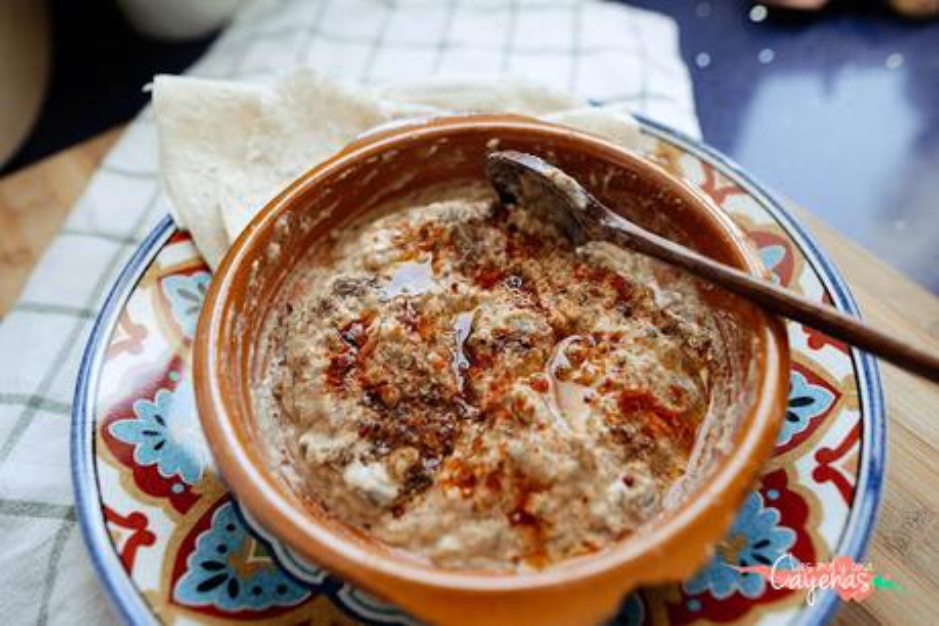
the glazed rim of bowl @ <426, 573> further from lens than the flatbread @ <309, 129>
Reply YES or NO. NO
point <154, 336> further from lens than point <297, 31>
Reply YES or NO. NO
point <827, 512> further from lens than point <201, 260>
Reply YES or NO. NO
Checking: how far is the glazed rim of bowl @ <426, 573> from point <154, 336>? approx. 5.3 in
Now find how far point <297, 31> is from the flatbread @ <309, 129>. approx. 5.6 in
